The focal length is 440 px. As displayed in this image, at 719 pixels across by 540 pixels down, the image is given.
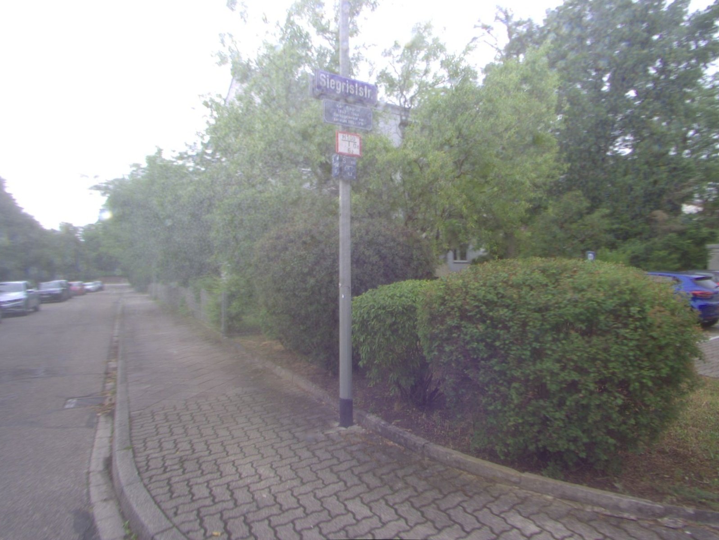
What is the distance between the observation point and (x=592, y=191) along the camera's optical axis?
991 inches

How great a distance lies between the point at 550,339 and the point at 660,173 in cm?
2118

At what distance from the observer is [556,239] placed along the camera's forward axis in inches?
612

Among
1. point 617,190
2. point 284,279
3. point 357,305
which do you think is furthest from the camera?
point 617,190

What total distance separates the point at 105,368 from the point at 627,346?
817 cm

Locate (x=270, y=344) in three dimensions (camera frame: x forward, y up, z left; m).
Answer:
(8.62, -1.39, 1.73)

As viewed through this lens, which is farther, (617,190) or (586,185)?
(586,185)

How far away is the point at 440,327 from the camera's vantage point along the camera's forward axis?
10.7ft

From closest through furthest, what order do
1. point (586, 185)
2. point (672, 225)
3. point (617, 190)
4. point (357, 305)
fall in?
point (357, 305) < point (672, 225) < point (617, 190) < point (586, 185)

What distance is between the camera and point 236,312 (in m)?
8.85

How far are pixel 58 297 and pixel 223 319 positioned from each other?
27.3m

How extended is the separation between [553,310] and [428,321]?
991 millimetres

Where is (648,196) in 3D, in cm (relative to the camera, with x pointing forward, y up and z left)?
(2021, 329, -1352)

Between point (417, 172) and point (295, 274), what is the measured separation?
7.34 ft

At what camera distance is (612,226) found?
2071 centimetres

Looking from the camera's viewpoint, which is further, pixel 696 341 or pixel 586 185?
pixel 586 185

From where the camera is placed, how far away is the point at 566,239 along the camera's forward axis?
16.3 meters

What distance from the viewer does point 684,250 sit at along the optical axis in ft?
64.2

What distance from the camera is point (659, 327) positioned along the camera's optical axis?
253cm

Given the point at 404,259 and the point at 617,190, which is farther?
the point at 617,190

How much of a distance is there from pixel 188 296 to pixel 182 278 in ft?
38.9

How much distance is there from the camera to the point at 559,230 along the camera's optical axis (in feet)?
51.6

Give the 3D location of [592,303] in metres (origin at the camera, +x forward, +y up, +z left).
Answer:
(2.63, -0.20, -1.42)
